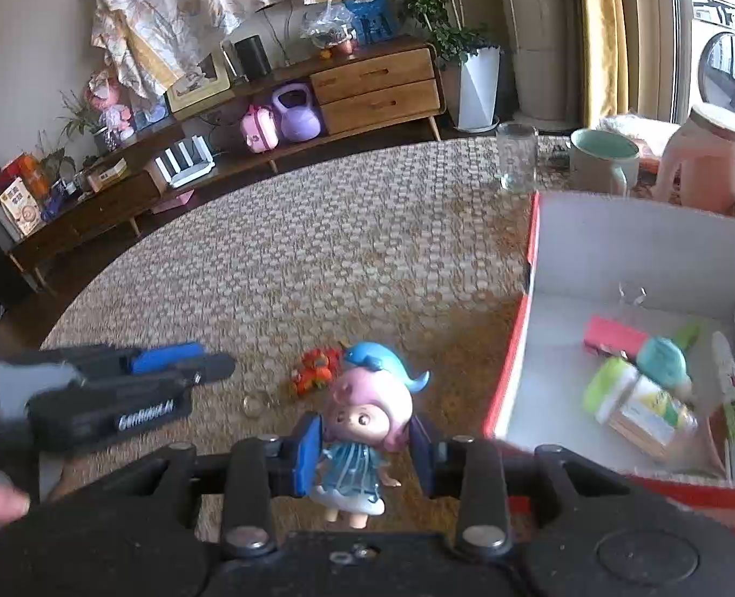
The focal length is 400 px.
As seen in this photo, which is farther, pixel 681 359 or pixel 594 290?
pixel 594 290

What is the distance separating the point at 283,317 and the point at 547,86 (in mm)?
1656

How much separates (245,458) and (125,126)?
2159mm

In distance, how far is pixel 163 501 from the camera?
0.060m

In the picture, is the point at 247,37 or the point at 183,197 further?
the point at 183,197

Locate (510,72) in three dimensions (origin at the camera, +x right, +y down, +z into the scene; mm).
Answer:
(667, -1082, 1604)

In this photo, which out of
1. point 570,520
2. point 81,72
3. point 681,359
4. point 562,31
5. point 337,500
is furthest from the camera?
point 81,72

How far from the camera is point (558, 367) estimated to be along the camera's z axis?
0.942ft

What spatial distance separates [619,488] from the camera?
6.4 cm

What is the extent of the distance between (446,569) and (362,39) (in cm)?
195.1

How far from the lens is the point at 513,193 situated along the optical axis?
0.474 metres

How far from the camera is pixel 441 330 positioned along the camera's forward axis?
35.0 centimetres

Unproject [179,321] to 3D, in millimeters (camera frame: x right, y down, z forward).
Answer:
(-229, 25, 454)

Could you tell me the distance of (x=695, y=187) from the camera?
0.338 metres

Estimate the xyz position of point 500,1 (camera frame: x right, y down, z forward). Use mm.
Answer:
(579, -1326, 1352)

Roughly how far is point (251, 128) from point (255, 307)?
1406mm

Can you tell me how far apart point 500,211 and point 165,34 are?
1801mm

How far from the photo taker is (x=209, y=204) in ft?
2.204

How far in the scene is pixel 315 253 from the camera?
47.6 cm

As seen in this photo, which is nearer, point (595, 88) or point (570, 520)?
point (570, 520)

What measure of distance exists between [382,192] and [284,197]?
0.164 metres

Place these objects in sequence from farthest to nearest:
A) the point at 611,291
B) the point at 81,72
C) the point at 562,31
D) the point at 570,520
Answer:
the point at 81,72
the point at 562,31
the point at 611,291
the point at 570,520

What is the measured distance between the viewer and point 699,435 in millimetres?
196
